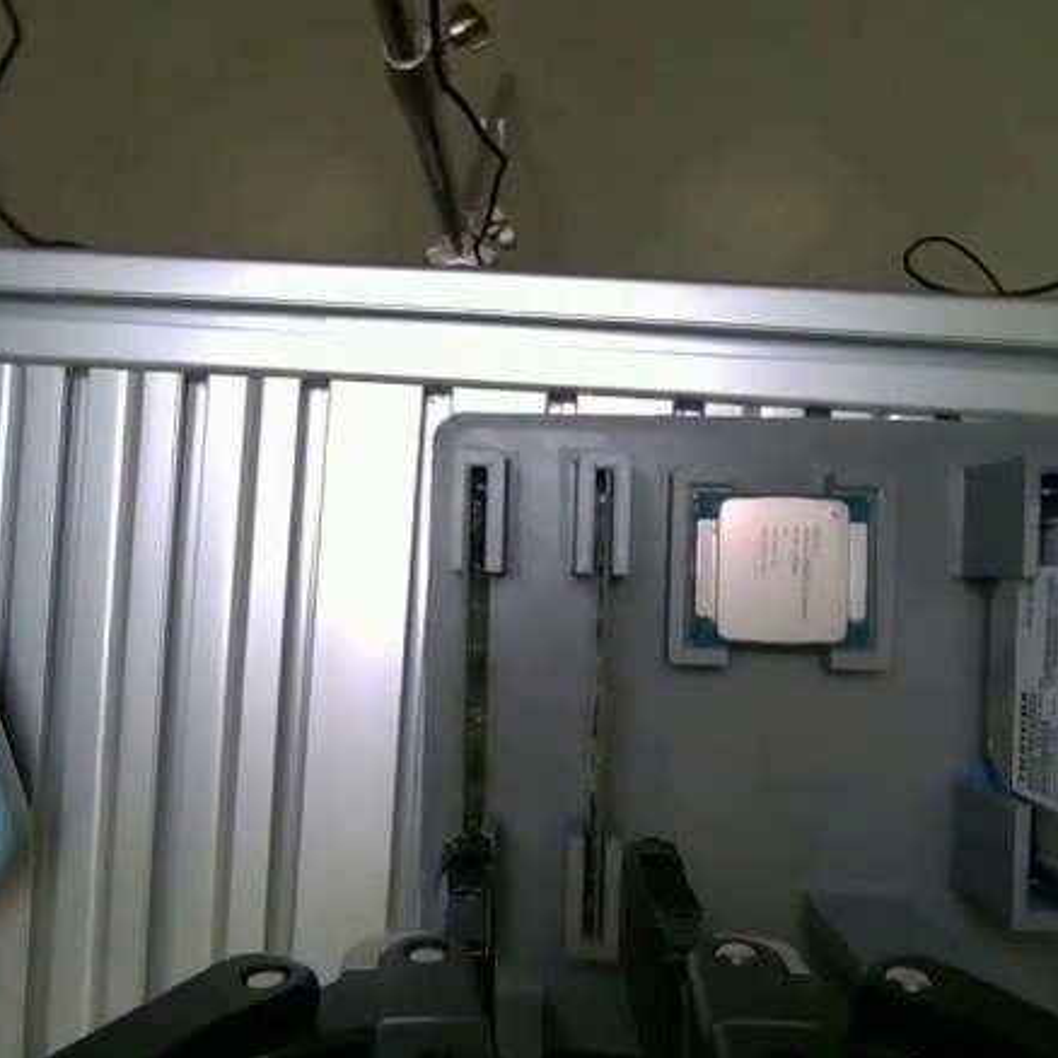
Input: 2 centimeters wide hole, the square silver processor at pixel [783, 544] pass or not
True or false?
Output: false
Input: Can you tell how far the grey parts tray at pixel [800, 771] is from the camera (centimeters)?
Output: 28.6 centimeters
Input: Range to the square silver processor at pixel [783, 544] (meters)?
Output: 0.274 meters
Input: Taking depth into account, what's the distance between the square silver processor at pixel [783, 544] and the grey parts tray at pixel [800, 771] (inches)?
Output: 2.7 inches
